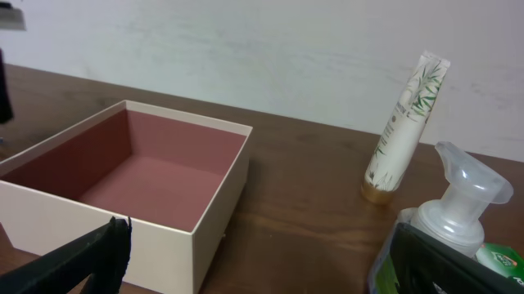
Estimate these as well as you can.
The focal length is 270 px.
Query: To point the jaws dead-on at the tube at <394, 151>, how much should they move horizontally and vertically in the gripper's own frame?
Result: Go 16.9 cm right and 7.4 cm down.
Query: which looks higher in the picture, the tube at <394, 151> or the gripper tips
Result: The tube at <394, 151> is higher in the picture.
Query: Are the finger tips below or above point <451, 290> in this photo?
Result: The finger tips appear above point <451, 290> in the photo.
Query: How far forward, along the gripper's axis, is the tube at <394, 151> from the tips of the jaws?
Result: Looks like 23.2 cm.
